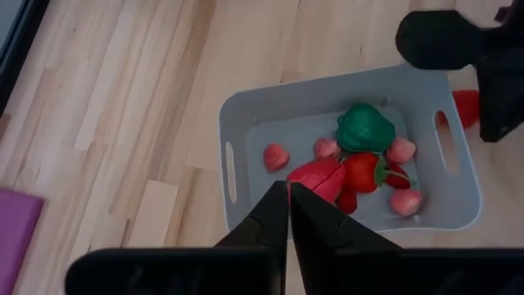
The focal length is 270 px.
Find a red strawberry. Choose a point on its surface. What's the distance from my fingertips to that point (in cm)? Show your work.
Where the fingertips would meet: pixel (288, 196), depth ≈ 11.0 cm
Red strawberry: pixel (406, 197), depth ≈ 25.2 cm
Ahead = object depth - fingertip depth = 25.2 - 11.0 = 14.2 cm
Right of the fingertips ≈ 12.6 cm
Down from the fingertips ≈ 2.7 cm
Total distance = √(ahead² + right² + down²) = √(14.2² + 12.6² + 2.7²) = 19.2 cm
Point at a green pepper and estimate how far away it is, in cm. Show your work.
Position in the image: (364, 130)
Edges: (338, 126), (395, 129)
Size in pixels = √((395 - 338)² + (129 - 126)²) = 57 px
Physical size ≈ 5.5 cm
Distance = focal length × physical size / size in pixels = 270 × 5.5 / 57 = 26.1 cm
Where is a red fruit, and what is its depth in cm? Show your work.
Position in the image: (275, 154)
Edges: (269, 145), (281, 168)
Size in pixels = √((281 - 269)² + (168 - 145)²) = 26 px
Physical size ≈ 2.9 cm
Distance = focal length × physical size / size in pixels = 270 × 2.9 / 26 = 30.1 cm
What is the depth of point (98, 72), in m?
0.368
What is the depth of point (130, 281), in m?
0.036
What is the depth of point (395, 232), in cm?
27.2
